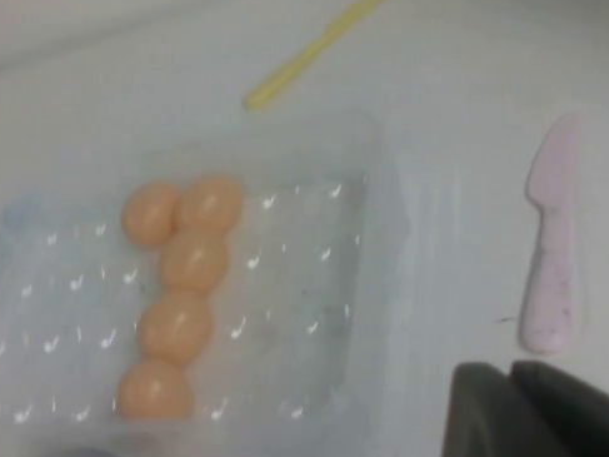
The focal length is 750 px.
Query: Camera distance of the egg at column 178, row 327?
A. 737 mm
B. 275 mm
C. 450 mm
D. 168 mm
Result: C
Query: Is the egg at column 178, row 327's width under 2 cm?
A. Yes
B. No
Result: B
